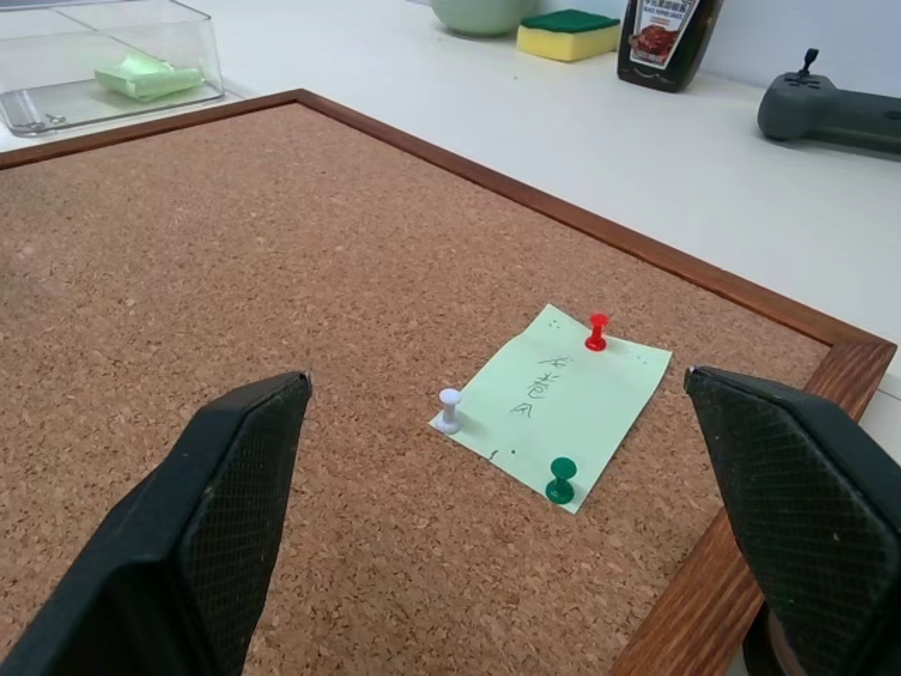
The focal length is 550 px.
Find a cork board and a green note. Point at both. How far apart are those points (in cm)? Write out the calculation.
Cork board: pixel (183, 266), depth ≈ 22.8 cm
Green note: pixel (549, 400), depth ≈ 17.7 cm
Gap in the image plane ≈ 15.2 cm
Depth gap = 22.8 - 17.7 = 5.1 cm
Total distance = √(gap in the image plane² + depth gap²) = √(15.2² + 5.1²) = 16.0 cm
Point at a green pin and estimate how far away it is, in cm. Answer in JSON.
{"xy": [558, 492], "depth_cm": 15.2}
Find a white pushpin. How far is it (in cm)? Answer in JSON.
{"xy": [448, 397], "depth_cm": 16.3}
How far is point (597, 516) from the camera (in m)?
0.15
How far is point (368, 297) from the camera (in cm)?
21.8
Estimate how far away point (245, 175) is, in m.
0.30
